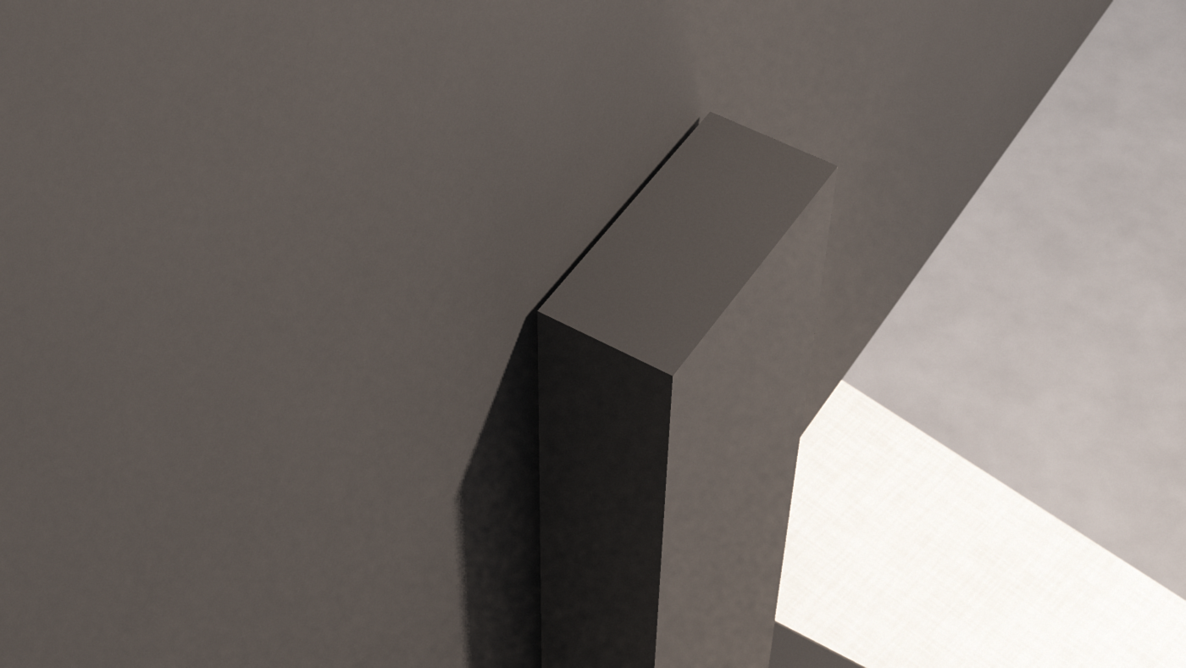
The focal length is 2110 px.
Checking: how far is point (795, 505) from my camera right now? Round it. Around 66 cm
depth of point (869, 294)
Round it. Around 53 cm
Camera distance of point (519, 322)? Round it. Around 33 cm
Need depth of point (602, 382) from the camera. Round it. Around 34 cm
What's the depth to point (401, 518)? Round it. Around 33 cm
